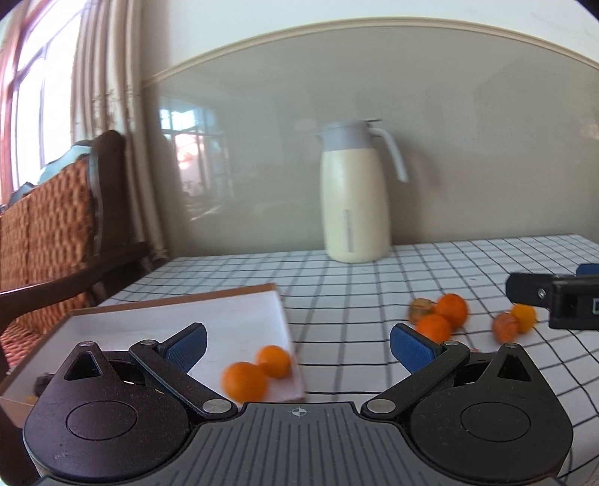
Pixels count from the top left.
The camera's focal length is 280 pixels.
### Assess if the surface at (x=193, y=282) is at a larger distance from the camera than the surface at (x=171, y=257).
A: No
B: Yes
A: No

### Depth to the surface at (x=467, y=66), please.
A: 199.3 cm
B: 46.1 cm
C: 95.9 cm
D: 414.4 cm
B: 46.1 cm

### The surface at (x=506, y=131): less than 20 cm from camera?
A: Yes
B: No
B: No

### Tell me the distance from the camera to the surface at (x=231, y=91).
A: 173.8 cm
B: 102.3 cm
C: 35.4 cm
D: 60.2 cm
D: 60.2 cm

### Relative to the surface at (x=368, y=39), how far back does the surface at (x=76, y=162) sit?
A: 7.9 cm
B: 16.9 cm
C: 5.4 cm
D: 11.5 cm
A: 7.9 cm

### Report the point-to-point distance between the surface at (x=467, y=66) and the surface at (x=171, y=257).
A: 29.4 cm
B: 96.4 cm
C: 53.2 cm
D: 16.2 cm
B: 96.4 cm

